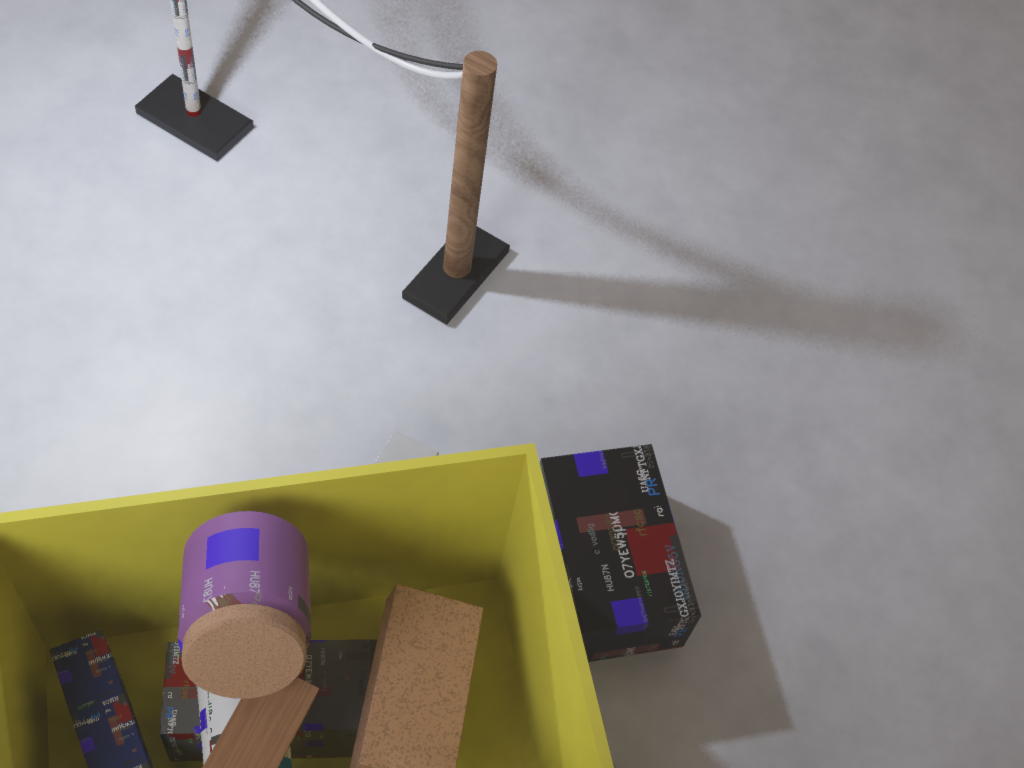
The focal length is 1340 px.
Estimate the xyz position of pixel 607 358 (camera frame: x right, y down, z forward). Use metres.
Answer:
(0.090, -0.024, 1.259)

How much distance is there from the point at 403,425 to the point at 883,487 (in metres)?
0.438

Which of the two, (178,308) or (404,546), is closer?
(404,546)

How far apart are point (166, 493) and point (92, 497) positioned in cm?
26.3

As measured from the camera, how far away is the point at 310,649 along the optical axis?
3.291 ft

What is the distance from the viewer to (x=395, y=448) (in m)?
1.124

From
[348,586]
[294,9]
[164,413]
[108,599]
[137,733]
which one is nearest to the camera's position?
[137,733]

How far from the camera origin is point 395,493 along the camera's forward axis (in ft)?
3.128

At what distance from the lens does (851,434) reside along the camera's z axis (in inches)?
48.90

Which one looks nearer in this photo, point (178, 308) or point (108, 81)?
point (178, 308)

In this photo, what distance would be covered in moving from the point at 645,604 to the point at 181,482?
16.07 inches

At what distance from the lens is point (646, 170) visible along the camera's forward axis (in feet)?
4.555

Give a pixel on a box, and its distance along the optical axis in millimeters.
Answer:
[620, 551], 1076 millimeters

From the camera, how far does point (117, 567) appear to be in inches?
37.91

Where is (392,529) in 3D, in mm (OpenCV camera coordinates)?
(-89, 109, 1003)

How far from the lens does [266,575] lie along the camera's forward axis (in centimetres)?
84.5

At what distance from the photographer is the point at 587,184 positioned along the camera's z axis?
1.370m

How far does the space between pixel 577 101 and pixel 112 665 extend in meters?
0.775
